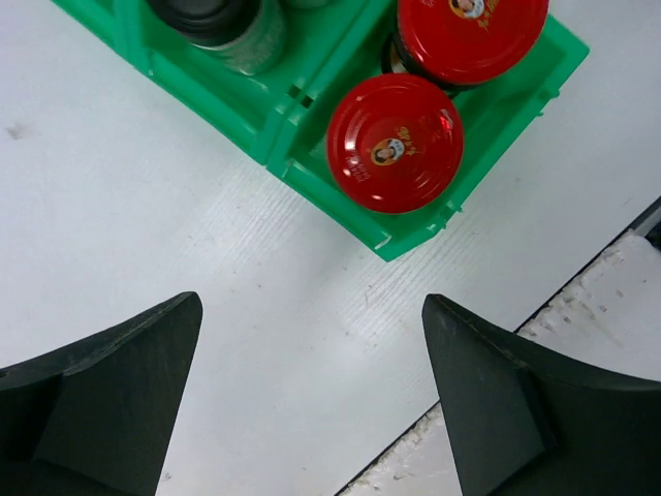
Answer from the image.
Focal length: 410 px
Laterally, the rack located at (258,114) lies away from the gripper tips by 5 cm to the left.
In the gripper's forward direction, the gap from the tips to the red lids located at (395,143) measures 8 cm.
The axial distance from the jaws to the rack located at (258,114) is 21 cm.
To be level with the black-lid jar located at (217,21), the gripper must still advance 15 cm.
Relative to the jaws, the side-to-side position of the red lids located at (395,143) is 4 cm to the right.
